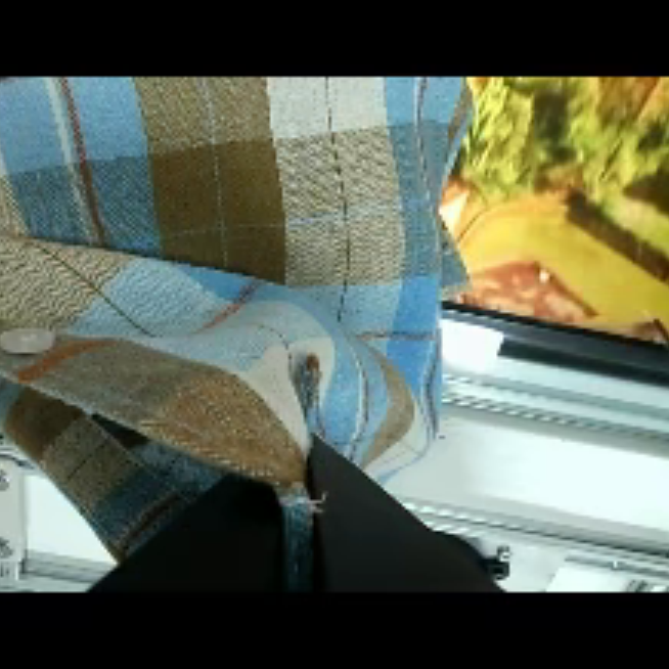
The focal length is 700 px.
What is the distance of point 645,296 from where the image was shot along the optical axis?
1.297 ft

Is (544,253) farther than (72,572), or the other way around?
(72,572)

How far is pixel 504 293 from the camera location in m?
0.396

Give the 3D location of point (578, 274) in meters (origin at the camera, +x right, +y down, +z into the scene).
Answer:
(0.131, -0.032, 0.389)

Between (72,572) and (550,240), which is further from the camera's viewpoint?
(72,572)

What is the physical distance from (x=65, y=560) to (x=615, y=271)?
1.425ft

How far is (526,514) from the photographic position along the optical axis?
0.481m

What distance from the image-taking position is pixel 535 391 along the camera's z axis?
16.97 inches

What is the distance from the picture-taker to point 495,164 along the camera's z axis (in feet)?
1.171

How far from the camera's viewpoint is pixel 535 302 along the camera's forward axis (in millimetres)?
399

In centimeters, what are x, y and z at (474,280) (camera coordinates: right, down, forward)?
(7.6, -2.9, 39.0)

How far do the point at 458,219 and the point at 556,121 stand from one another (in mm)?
63

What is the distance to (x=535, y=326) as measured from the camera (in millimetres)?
407

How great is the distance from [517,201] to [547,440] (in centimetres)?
16.3

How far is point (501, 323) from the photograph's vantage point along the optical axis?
0.406m

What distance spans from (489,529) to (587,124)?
10.75 inches

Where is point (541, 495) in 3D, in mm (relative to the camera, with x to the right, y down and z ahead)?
(138, 108, 473)

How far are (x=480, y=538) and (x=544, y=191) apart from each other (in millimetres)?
249

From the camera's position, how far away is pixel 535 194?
0.366 metres

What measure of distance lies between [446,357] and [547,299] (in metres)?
0.065
